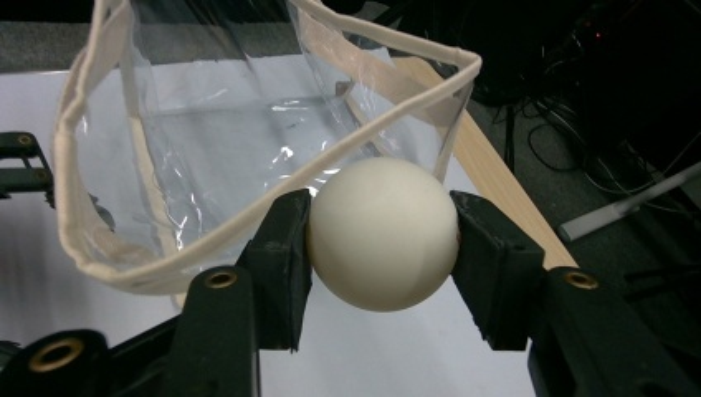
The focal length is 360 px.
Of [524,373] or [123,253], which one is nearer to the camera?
[123,253]

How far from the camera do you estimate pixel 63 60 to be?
1.15 m

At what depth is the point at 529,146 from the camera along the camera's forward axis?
153.4 cm

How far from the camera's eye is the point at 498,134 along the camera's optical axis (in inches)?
60.11

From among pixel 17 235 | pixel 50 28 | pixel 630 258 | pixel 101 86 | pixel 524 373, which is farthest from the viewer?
pixel 630 258

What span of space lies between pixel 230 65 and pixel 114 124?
0.14 metres

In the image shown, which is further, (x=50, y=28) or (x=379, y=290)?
(x=50, y=28)

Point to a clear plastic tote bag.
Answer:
(224, 149)

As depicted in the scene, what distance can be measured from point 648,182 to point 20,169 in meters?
1.96

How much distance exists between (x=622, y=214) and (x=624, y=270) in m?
0.24

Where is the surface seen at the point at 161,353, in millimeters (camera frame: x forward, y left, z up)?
(65, 34, -28)

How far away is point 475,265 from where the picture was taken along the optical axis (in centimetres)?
8.2

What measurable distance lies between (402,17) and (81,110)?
1.50m

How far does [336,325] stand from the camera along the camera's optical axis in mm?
312

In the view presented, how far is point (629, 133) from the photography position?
1.31m

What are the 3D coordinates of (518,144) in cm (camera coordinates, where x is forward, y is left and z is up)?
(151.9, -71.4, 22.6)

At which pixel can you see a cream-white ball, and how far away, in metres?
(381,232), 0.080 metres

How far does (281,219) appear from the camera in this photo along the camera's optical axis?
0.278ft

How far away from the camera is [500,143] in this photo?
1500 mm
